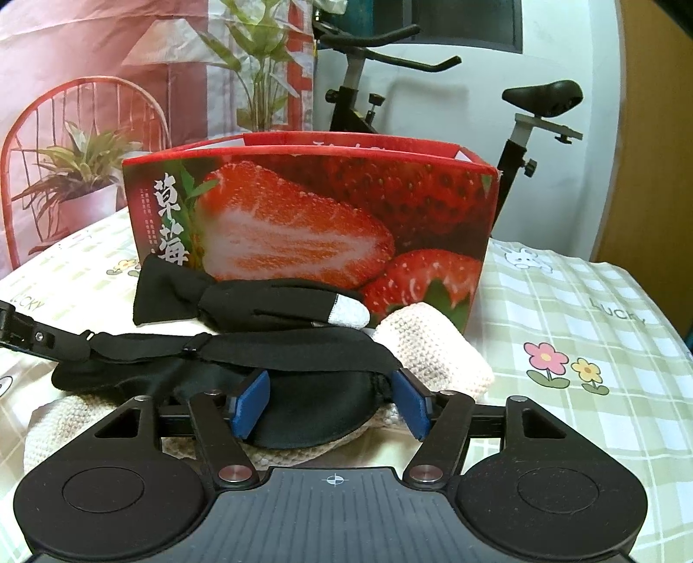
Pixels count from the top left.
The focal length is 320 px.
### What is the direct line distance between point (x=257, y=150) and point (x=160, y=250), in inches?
5.6 in.

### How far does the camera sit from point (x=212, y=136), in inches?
27.9 in.

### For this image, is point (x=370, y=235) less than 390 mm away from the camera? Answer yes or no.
Yes.

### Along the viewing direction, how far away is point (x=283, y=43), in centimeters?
72.1 cm.

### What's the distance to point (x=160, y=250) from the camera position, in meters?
0.268 m.

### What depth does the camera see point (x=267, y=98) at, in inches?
30.8 in.

